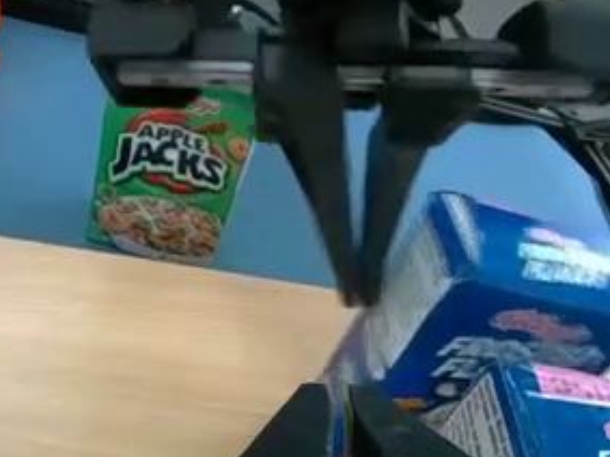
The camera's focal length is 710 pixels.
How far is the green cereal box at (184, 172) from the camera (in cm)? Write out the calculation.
Real size ~ 7.2 cm
Endpoints: (99, 160), (238, 180)
Apparent size = sqrt((238 - 99)**2 + (180 - 160)**2) = 140 px
Depth = focal length * real size / apparent size = 710 * 7.2 / 140 = 36.5 cm
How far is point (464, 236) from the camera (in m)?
0.191
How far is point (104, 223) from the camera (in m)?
0.385
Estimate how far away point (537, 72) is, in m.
0.240
